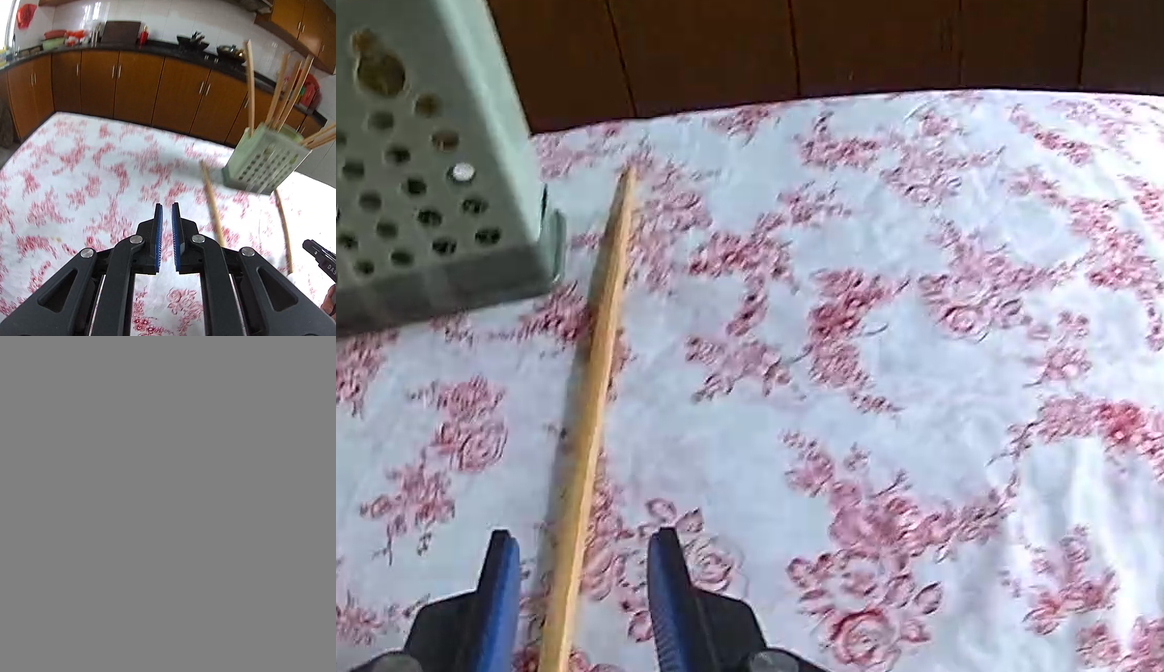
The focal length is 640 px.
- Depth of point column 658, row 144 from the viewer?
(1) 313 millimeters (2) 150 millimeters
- 1
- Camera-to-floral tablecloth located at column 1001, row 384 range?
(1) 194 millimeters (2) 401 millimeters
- 1
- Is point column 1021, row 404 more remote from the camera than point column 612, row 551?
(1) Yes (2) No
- 1
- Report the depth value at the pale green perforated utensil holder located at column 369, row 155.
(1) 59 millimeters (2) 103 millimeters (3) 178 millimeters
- 3
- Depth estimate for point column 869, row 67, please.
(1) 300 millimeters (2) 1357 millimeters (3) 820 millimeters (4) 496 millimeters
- 2
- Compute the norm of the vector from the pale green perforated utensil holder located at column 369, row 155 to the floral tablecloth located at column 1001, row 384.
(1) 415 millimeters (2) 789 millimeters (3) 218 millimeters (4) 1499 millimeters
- 3
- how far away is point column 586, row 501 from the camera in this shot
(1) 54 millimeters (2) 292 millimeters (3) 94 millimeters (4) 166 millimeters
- 4
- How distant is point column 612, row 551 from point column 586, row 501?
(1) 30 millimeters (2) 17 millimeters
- 2
